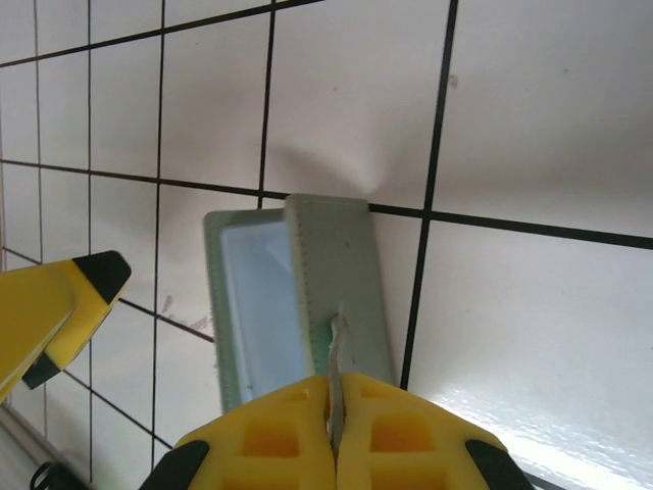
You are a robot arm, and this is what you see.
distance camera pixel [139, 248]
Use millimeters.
306
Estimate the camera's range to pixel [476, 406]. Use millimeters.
171
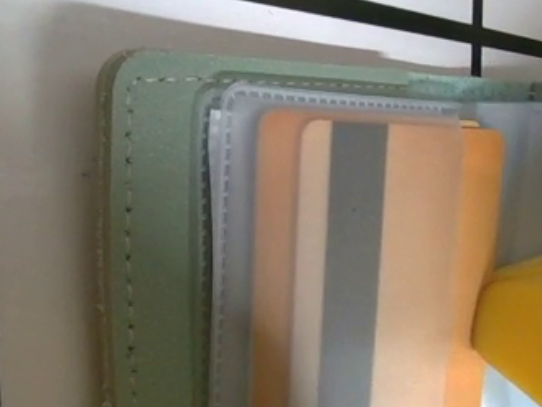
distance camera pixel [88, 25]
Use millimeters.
82
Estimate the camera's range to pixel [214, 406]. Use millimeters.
90
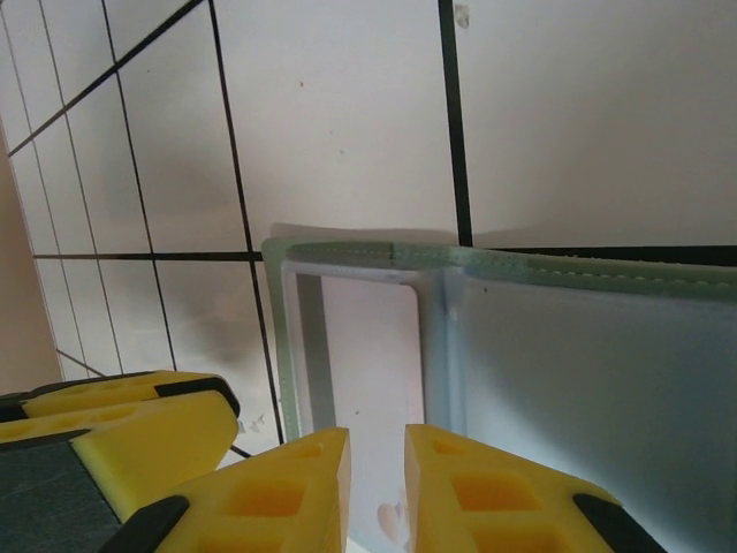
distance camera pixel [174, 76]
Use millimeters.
195
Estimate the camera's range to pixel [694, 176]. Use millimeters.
80
